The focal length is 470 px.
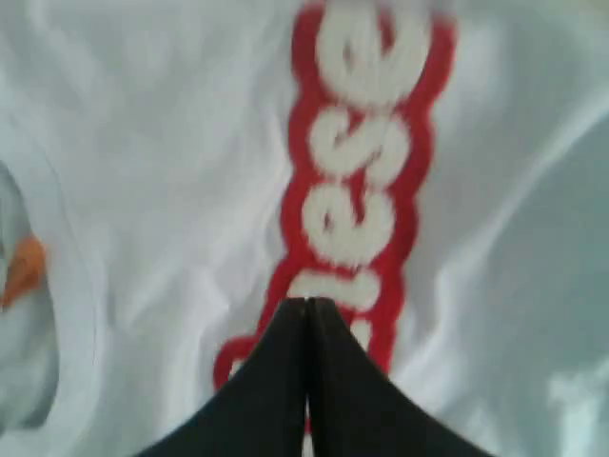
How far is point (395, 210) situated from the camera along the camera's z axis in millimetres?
236

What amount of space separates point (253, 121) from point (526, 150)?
133 mm

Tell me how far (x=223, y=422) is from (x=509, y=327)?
20.8 cm

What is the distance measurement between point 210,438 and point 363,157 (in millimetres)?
186

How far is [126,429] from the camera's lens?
263 mm

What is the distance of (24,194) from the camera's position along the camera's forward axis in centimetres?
25.6

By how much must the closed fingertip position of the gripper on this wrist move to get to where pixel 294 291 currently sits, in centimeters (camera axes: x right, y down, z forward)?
(-0.6, 1.3, 12.6)

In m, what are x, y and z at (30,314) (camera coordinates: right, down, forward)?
(-0.148, 0.059, 0.258)

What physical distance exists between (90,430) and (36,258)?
10.1cm

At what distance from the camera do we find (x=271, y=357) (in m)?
0.086

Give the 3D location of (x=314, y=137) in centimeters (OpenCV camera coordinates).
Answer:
(0.6, -3.5, 23.5)

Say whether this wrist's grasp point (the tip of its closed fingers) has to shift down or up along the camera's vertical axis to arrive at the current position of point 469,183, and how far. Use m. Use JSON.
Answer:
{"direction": "up", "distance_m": 0.043}

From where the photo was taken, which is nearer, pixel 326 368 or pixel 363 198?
pixel 326 368

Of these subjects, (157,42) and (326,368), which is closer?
(326,368)

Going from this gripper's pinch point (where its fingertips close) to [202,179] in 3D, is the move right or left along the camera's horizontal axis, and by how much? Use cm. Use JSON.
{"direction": "left", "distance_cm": 5.4}

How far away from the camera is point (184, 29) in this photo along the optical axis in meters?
0.234

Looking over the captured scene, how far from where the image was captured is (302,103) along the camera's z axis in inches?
9.22

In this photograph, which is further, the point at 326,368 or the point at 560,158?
the point at 560,158

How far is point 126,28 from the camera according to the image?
0.779ft

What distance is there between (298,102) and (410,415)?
187mm

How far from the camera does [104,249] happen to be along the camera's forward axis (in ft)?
0.834

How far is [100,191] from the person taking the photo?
0.248 metres

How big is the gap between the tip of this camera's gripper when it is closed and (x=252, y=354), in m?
0.034

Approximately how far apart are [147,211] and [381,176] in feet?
0.400

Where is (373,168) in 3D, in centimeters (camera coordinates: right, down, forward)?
(3.5, -1.9, 23.4)
